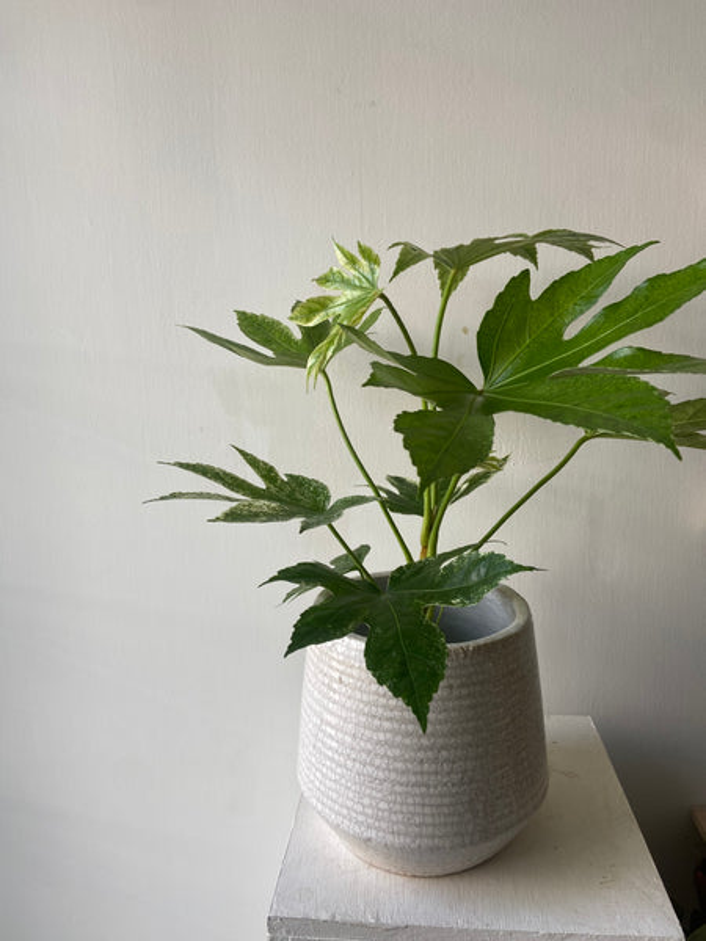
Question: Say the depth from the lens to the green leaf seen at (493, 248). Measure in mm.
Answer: Approx. 896 millimeters

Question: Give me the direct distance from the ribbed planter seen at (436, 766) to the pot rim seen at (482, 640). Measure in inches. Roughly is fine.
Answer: Approx. 3 inches

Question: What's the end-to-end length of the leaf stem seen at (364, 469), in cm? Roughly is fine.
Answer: Approx. 14 centimeters

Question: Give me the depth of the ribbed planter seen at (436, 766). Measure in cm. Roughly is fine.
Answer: Approx. 91 centimeters

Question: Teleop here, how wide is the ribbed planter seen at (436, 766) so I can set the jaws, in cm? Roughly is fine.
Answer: Approx. 18 centimeters

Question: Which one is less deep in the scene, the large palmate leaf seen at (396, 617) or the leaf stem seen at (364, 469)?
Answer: The large palmate leaf

